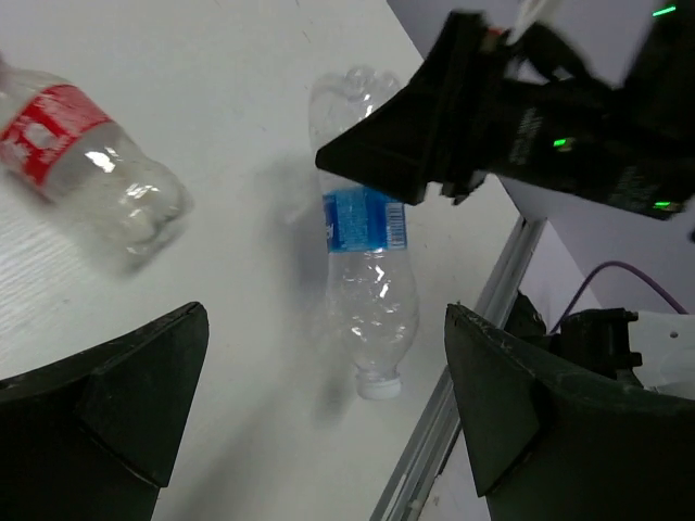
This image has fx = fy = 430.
<question>Can the hand, opened 11 cm, get around the blue label near (365,221)? (yes/no)</question>
<answer>Yes.</answer>
<question>i need the depth for the red label near (54,119)
Tell me briefly.</question>
<answer>The depth is 23.4 cm.</answer>
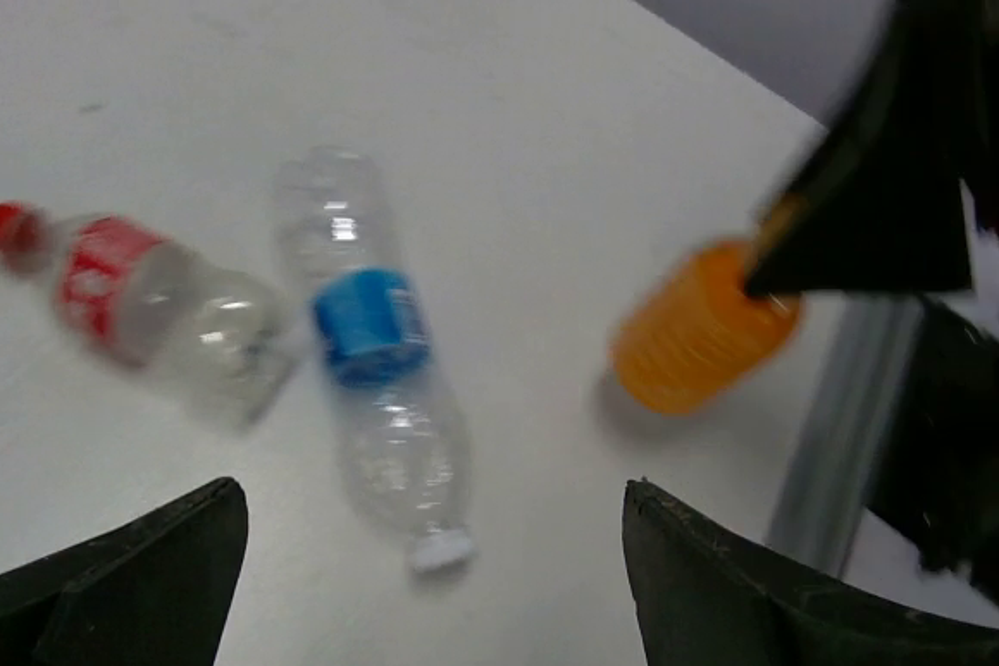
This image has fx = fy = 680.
<question>i need the depth for the blue label near (367,314)
Tell me briefly.</question>
<answer>The depth is 33.0 cm.</answer>
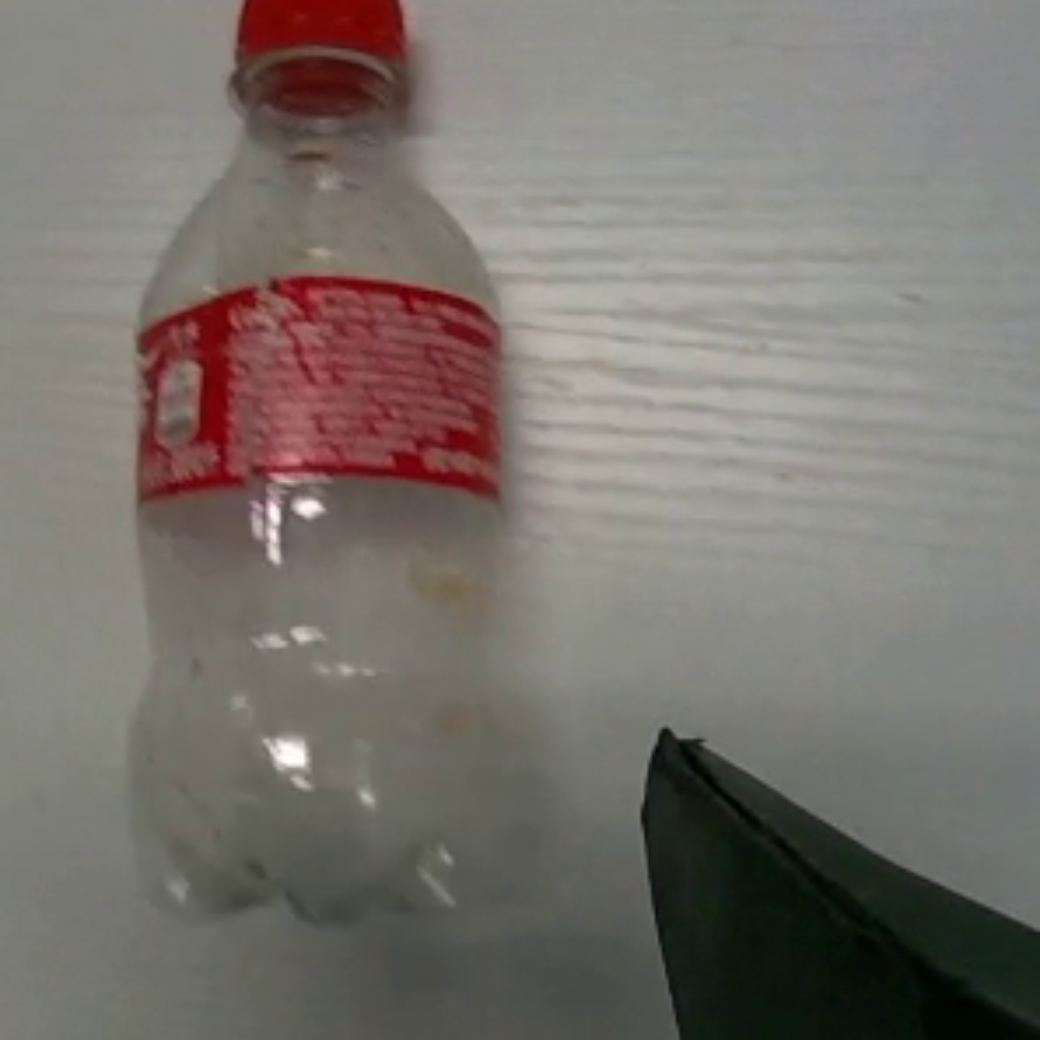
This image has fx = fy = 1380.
<question>i need the depth for the red-capped bottle near (320,747)
Tell me briefly.</question>
<answer>The depth is 20.9 cm.</answer>
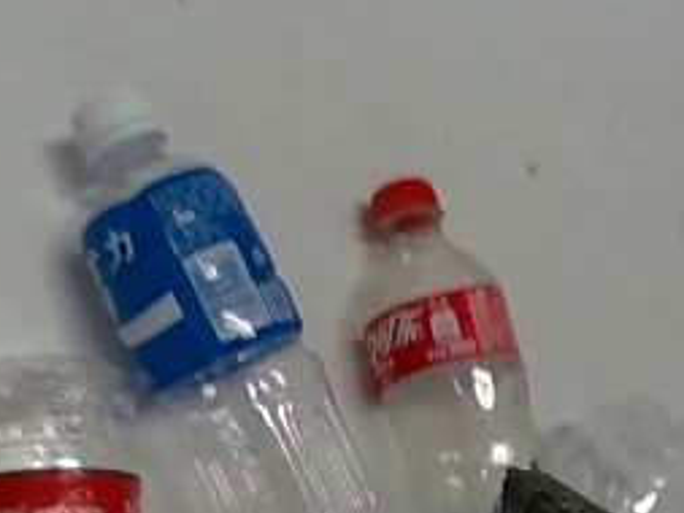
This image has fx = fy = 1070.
<question>i need the depth for the red label near (412,336)
Tell me briefly.</question>
<answer>The depth is 43.6 cm.</answer>
